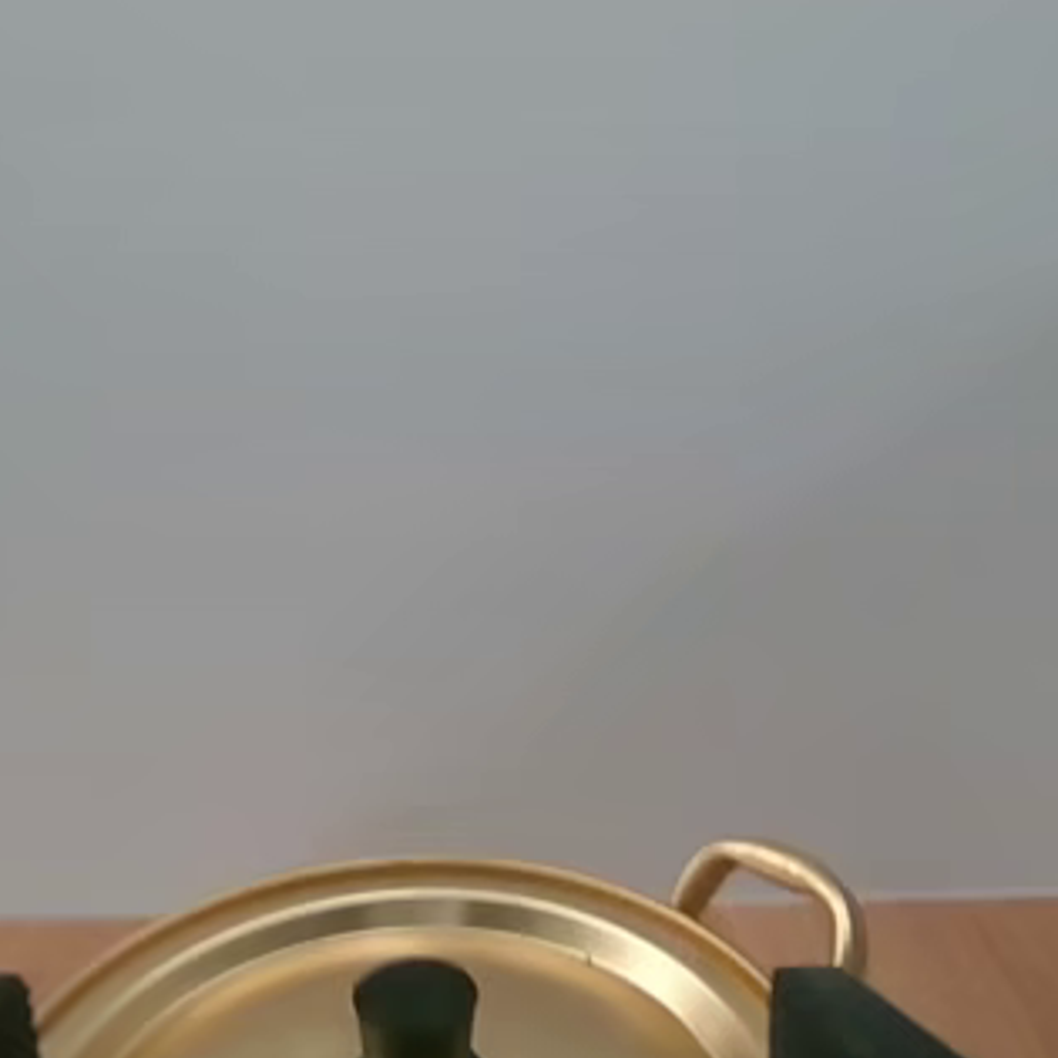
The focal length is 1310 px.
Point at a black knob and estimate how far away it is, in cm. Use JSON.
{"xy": [414, 1046], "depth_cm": 23.4}
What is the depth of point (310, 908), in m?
0.299
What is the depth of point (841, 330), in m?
0.377
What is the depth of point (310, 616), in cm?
41.1
